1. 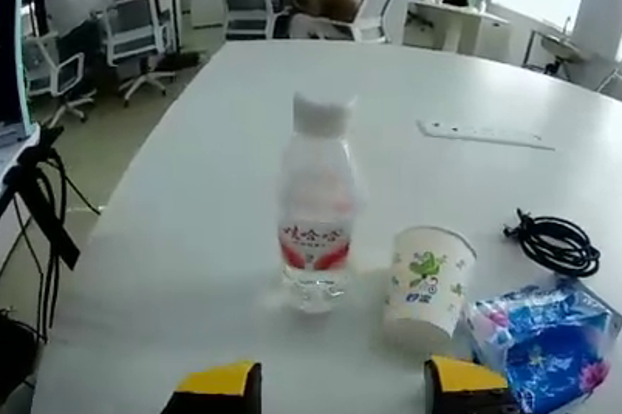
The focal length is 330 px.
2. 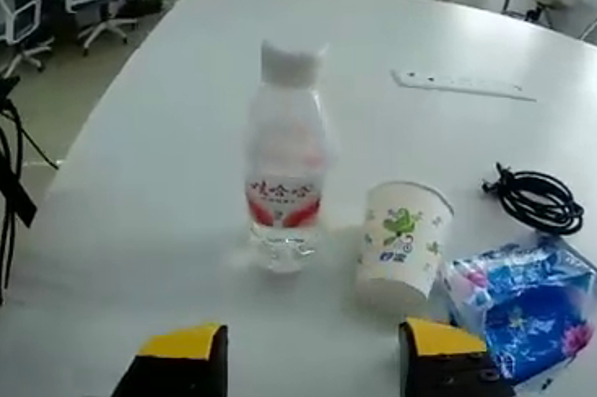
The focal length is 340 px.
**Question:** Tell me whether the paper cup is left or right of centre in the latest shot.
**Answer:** right

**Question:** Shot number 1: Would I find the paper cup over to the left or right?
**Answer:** right

